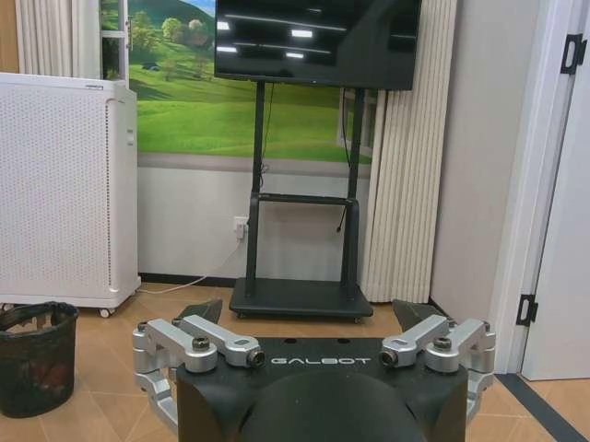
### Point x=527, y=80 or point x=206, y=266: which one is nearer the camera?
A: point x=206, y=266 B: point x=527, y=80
B

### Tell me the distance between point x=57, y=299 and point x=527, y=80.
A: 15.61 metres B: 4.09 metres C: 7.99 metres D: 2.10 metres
D

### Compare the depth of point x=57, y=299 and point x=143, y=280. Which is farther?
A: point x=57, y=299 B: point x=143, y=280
B

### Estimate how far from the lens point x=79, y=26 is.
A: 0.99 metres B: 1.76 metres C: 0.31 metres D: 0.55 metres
B

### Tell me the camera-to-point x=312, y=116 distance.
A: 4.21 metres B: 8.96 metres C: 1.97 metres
C

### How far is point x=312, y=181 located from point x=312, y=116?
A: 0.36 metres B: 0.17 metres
A

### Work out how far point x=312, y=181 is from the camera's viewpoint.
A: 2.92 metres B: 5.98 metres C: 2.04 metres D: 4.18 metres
C

